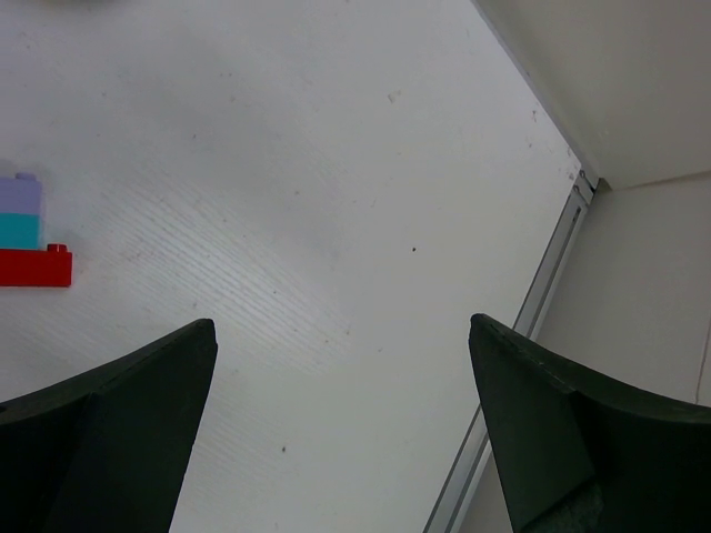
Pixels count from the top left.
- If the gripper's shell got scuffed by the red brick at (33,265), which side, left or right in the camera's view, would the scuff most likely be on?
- Left
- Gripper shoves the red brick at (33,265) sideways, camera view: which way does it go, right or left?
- Left
